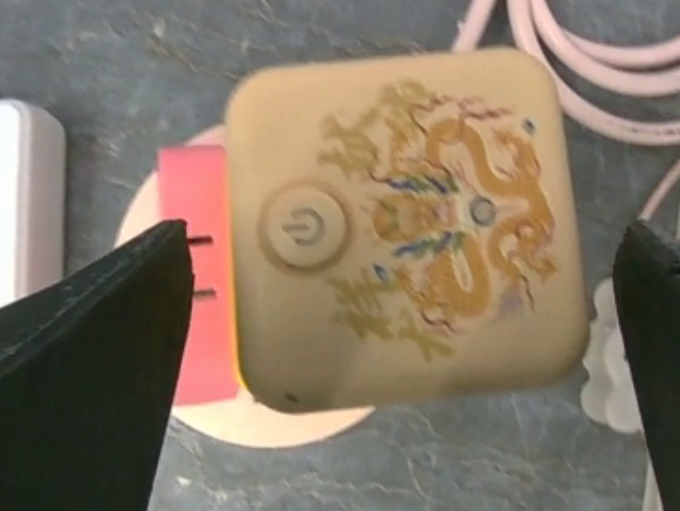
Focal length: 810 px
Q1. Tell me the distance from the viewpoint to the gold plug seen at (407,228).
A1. 12.8cm

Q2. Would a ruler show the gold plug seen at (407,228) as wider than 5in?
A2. nope

